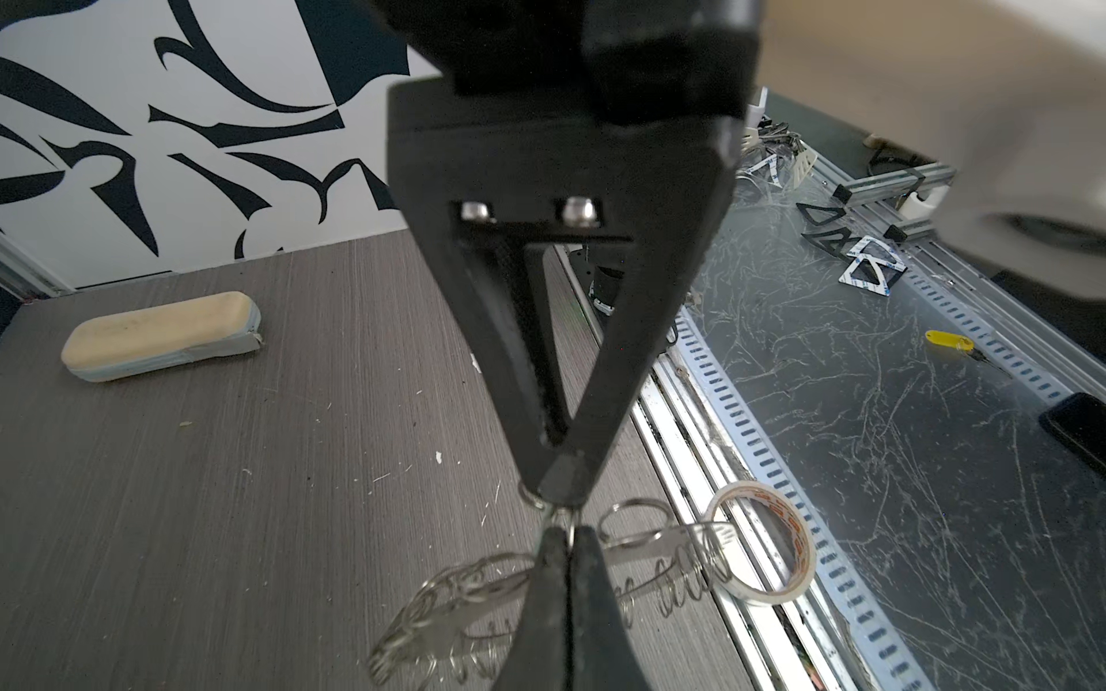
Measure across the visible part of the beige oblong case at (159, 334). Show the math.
True span ≈ 7.0 cm
Edges: (154, 307), (166, 367)
Apparent span = √((166 - 154)² + (367 - 307)²) = 61 px
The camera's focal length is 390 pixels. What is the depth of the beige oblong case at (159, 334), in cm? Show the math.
Distance = focal length · true span / apparent span = 390 · 7.0 / 61 = 44.8 cm
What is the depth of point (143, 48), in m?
0.437
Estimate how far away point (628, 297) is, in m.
0.070
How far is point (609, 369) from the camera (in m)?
0.077
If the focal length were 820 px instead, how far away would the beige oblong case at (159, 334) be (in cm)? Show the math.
Distance = focal length · true span / apparent span = 820 · 7.0 / 61 = 94.1 cm
